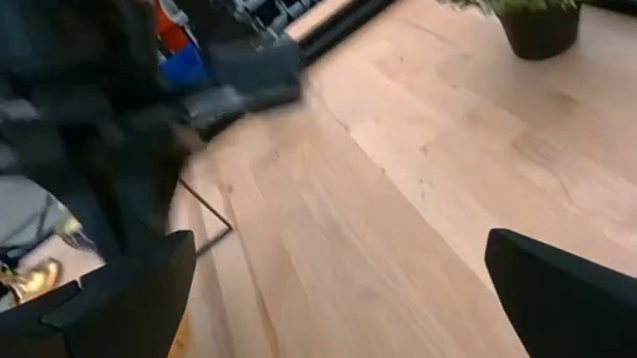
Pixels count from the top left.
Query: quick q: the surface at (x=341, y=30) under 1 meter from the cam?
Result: yes
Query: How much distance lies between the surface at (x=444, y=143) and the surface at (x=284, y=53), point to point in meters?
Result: roughly 0.332 meters
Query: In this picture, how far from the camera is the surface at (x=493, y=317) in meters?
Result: About 0.320 meters from the camera.
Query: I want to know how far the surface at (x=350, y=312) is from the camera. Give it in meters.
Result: Its depth is about 0.380 meters.
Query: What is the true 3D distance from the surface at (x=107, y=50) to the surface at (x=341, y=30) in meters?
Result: Around 0.600 meters, point to point.
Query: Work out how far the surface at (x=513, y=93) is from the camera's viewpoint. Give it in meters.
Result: 0.447 meters from the camera.
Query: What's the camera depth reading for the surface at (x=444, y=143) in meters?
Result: Maybe 0.451 meters.
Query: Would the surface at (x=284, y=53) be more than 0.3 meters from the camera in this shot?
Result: no
